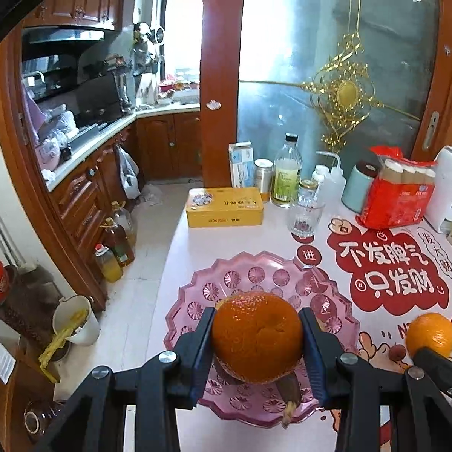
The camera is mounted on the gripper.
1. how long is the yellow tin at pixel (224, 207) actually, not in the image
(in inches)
7.3 in
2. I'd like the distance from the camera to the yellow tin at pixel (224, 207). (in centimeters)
52.7 cm
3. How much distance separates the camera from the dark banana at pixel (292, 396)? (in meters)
0.237 m
